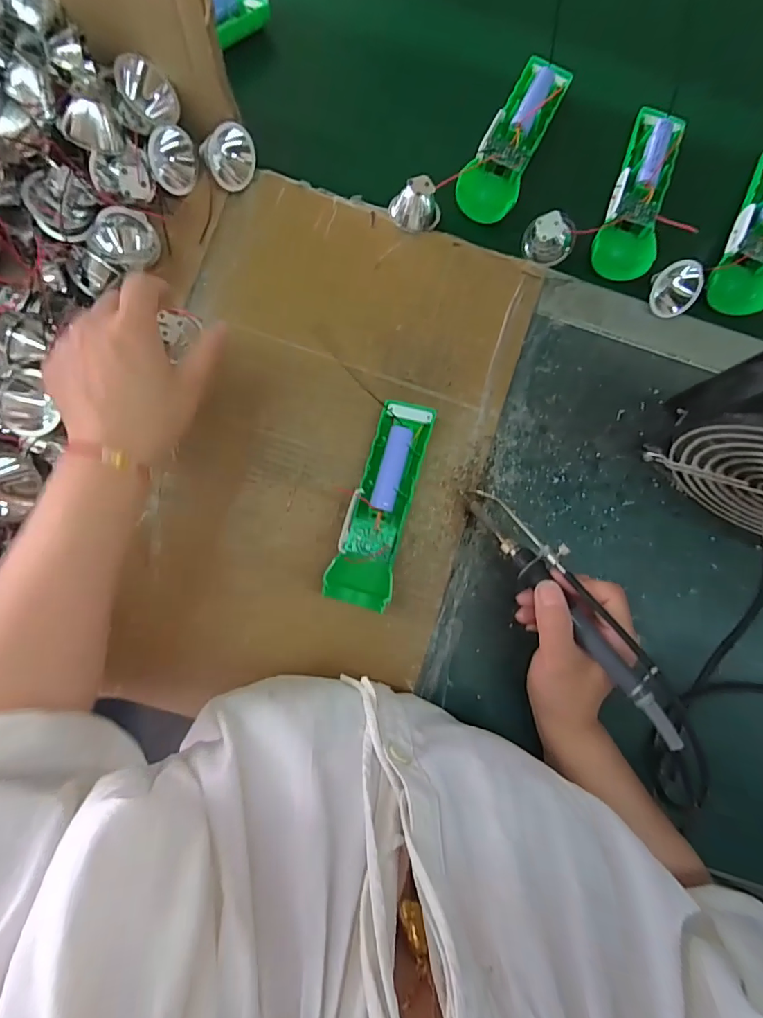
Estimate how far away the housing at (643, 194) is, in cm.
40.1
